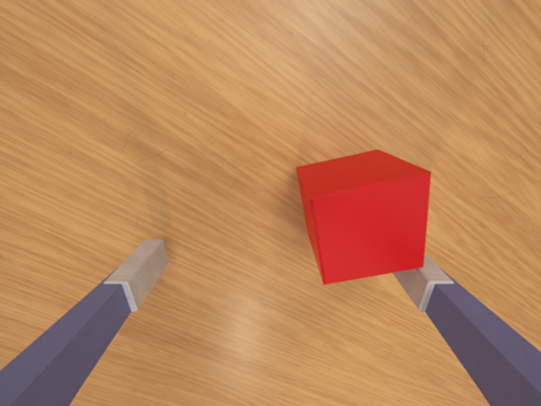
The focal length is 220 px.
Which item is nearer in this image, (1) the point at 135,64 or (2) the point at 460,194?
(1) the point at 135,64

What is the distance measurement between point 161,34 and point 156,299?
13.5cm

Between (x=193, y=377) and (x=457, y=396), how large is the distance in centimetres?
21.6

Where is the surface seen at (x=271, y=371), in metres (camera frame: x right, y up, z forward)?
(0.001, -0.126, 0.167)

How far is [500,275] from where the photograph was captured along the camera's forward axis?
0.433 feet

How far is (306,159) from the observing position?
10.2 centimetres

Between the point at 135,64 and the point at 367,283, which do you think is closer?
the point at 135,64

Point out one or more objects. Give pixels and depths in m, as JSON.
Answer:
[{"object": "block", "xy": [365, 215], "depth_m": 0.072}]

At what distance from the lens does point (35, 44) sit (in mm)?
82

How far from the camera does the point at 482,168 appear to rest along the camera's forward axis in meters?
0.10

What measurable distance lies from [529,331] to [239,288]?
0.20 meters

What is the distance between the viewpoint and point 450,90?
9.1cm

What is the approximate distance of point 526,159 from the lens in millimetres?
103

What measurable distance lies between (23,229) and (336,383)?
226 mm

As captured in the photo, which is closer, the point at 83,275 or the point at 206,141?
the point at 206,141

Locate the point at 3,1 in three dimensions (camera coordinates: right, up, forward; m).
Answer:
(-0.092, 0.070, 0.077)

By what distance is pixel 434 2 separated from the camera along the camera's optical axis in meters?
0.08

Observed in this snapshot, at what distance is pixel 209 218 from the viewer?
0.11 metres
